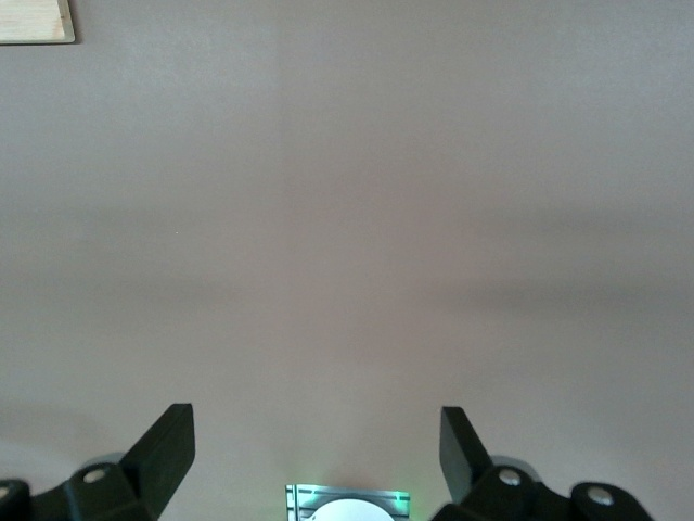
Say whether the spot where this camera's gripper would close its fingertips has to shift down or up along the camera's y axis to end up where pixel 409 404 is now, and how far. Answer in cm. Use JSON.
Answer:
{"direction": "down", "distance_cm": 14.3}

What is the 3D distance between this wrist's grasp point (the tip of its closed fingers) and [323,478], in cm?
56.8

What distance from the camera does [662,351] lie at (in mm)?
541

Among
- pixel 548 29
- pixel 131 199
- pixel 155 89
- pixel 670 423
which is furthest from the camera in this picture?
pixel 670 423

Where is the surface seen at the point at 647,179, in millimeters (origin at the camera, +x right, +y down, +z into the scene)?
(339, -94, 472)

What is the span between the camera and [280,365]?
1.941 feet

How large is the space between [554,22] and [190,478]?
31.54 inches

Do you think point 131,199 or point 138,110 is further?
point 131,199

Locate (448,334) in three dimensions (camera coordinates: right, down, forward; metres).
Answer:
(0.131, 0.096, 0.556)

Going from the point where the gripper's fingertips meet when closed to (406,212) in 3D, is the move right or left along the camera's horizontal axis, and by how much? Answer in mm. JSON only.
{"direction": "right", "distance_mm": 79}

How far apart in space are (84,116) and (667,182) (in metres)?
0.68

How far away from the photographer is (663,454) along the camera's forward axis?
593mm

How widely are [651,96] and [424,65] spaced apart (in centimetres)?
24.4

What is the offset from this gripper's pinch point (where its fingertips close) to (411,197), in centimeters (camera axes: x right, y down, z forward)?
(8.4, -13.7, 33.5)

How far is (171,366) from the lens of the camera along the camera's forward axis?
0.61 m

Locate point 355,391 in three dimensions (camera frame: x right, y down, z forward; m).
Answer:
(0.008, 0.184, 0.597)

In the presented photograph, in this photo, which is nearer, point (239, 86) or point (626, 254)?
point (239, 86)

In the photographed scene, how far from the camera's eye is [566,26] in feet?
1.41

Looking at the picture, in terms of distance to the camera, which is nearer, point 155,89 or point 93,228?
point 155,89

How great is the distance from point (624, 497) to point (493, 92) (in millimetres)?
442

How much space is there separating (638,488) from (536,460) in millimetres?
159

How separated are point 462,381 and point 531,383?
94 mm

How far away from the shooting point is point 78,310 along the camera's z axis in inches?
23.13

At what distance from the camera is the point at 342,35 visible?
17.59 inches

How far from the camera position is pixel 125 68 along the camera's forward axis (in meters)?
0.47

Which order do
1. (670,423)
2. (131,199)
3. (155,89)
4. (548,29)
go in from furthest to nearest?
(670,423)
(131,199)
(155,89)
(548,29)

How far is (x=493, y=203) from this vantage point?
19.46 inches
